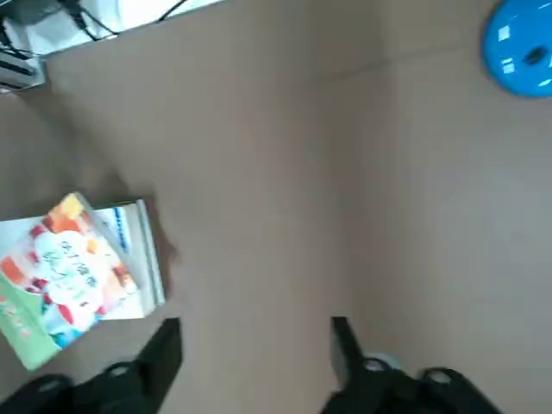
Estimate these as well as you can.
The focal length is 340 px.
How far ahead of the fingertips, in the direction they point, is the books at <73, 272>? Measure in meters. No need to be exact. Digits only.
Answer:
0.32
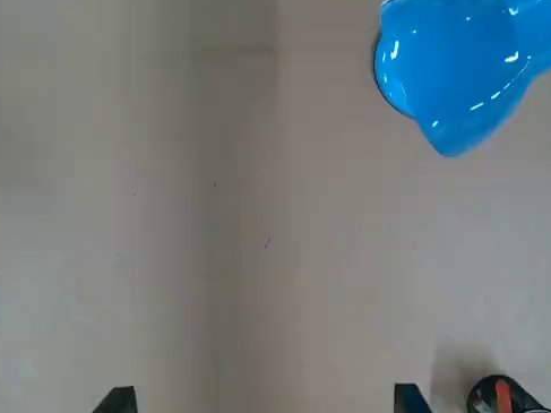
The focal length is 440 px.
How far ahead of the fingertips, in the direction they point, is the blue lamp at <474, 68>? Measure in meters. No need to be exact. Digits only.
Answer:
0.10
